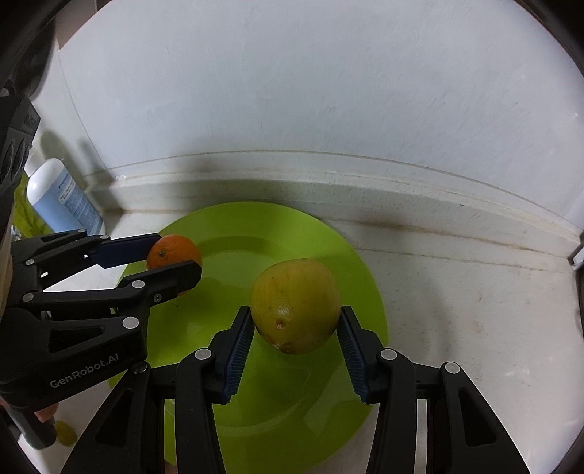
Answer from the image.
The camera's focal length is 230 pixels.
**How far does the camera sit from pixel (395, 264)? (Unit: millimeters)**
179 mm

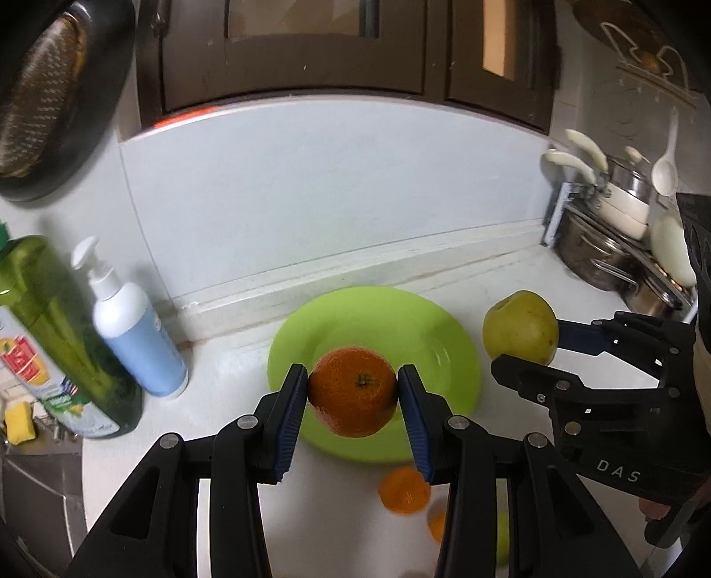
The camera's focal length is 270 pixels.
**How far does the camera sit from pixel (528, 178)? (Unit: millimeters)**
398 mm

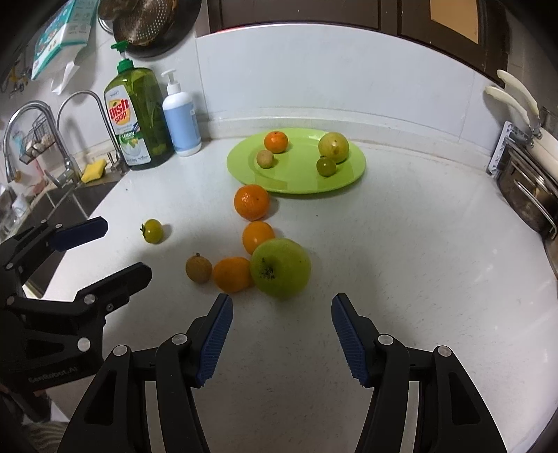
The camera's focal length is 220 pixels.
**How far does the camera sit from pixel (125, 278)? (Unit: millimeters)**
100 mm

